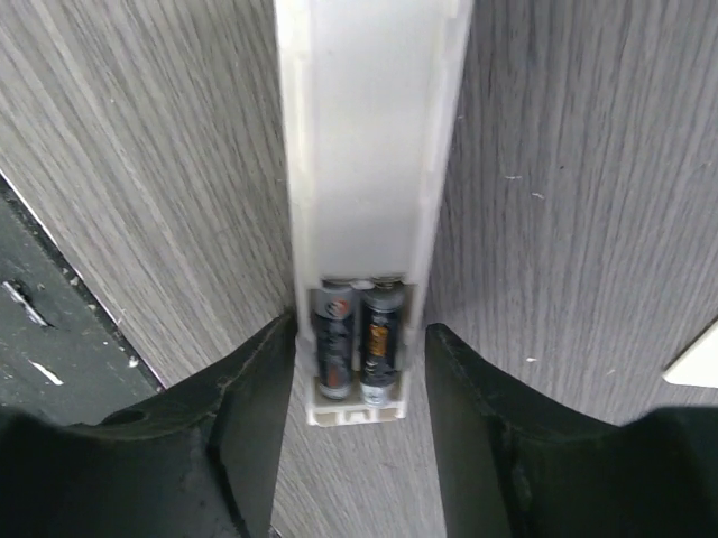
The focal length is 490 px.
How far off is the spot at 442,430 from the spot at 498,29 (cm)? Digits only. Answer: 8.6
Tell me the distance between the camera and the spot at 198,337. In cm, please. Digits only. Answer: 15.4
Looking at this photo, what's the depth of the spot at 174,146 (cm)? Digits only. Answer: 10.9
